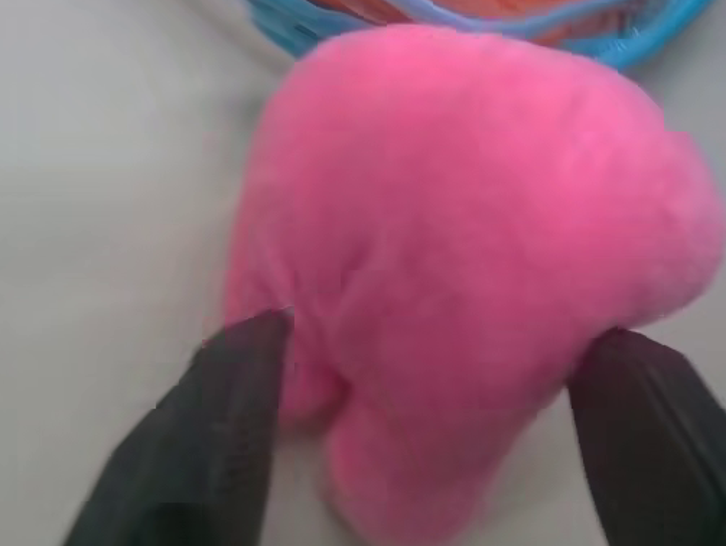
foreground pick, the spot at [485, 436] vs the spot at [80, 522] ... the spot at [80, 522]
the spot at [344, 52] or the spot at [108, 480] nearer camera ... the spot at [108, 480]
the spot at [494, 101] range from camera ... 3.2 in
the spot at [375, 304] distance from lens ... 3.3 in
dist the spot at [485, 436] to the spot at [494, 101] ... 1.9 in
range to the spot at [485, 370] ... 3.0 in
